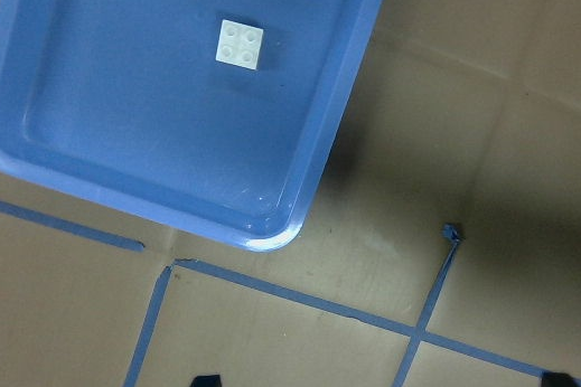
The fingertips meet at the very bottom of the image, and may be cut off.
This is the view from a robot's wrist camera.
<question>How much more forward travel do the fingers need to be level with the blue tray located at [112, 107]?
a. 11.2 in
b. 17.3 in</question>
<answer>a</answer>
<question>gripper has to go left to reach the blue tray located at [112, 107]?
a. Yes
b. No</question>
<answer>a</answer>
